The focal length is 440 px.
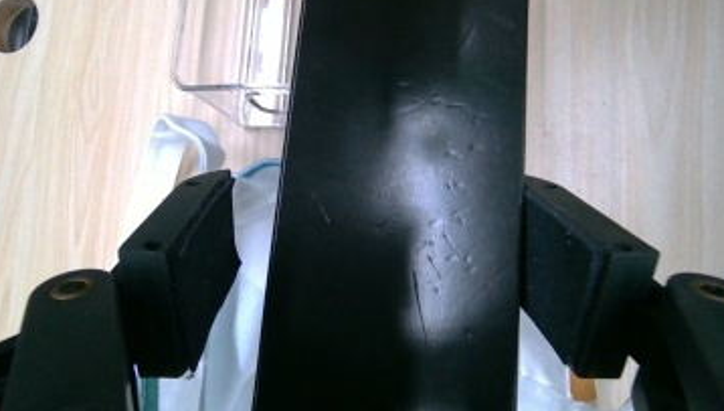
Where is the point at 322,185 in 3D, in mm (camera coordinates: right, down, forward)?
(-8, -4, 87)

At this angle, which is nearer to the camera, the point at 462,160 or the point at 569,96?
the point at 462,160

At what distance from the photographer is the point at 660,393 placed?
6.7 cm

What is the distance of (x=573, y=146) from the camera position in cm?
25.5

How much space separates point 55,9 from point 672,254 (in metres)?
0.449

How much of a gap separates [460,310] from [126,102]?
30.6 centimetres

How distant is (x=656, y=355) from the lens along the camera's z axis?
69 millimetres

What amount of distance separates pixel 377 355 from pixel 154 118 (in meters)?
0.279

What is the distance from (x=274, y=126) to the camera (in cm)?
28.3

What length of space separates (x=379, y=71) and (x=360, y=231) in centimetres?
3.3

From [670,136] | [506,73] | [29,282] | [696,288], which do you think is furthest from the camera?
[29,282]

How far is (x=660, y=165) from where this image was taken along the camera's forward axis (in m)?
0.248

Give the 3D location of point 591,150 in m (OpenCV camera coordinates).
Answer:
(0.129, -0.031, 0.254)

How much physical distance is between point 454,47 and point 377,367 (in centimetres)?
6.6

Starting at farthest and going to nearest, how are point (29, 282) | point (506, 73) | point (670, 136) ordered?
1. point (29, 282)
2. point (670, 136)
3. point (506, 73)

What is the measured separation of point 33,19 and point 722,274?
1.642 ft

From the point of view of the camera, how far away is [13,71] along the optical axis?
1.068ft

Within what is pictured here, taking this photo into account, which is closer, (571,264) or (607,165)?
(571,264)

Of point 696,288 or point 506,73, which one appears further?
point 506,73

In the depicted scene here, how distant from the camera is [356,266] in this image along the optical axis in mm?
85

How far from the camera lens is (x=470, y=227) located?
0.089m

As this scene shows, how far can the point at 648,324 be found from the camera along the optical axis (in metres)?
0.073

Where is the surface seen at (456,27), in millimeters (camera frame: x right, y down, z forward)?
(20, -38, 94)
